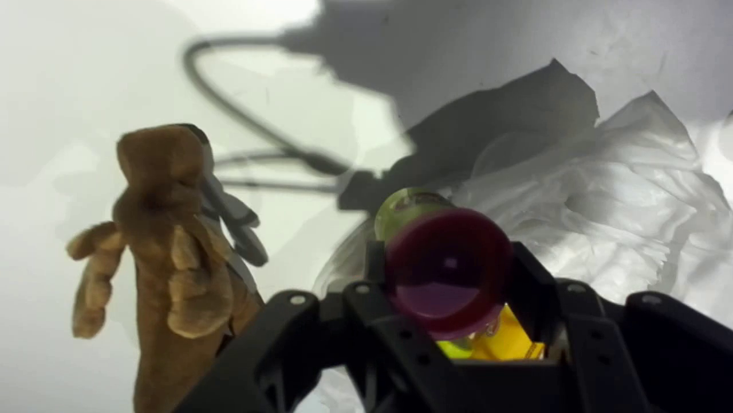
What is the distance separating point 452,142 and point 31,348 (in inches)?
15.84

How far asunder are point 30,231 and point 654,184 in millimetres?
416

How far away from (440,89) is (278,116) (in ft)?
0.329

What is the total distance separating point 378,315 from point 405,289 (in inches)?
2.09

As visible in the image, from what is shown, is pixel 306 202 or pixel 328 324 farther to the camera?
pixel 306 202

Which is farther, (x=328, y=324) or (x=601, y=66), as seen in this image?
(x=601, y=66)

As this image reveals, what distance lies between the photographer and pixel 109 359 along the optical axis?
37.7 cm

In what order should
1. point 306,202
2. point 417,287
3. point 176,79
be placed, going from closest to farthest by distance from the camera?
point 417,287 → point 176,79 → point 306,202

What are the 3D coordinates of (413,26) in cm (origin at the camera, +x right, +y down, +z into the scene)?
(2.5, -10.2, 23.4)

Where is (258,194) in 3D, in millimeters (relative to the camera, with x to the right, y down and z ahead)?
(-75, -10, 289)

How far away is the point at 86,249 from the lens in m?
0.228

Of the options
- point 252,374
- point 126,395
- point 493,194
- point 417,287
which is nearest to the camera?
point 252,374

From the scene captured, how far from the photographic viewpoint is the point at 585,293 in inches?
4.85

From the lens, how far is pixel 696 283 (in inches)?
10.86

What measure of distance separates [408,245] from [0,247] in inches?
13.07

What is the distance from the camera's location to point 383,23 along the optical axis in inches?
9.20

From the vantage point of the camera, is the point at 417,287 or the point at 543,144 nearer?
the point at 417,287

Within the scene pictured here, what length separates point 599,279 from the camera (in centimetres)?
31.2

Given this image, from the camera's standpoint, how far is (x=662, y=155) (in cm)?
21.7

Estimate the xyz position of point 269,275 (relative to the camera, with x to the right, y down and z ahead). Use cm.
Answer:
(-7.6, 5.1, 32.3)

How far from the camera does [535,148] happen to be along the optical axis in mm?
260

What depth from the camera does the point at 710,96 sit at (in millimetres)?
250

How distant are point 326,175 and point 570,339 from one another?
0.679 feet
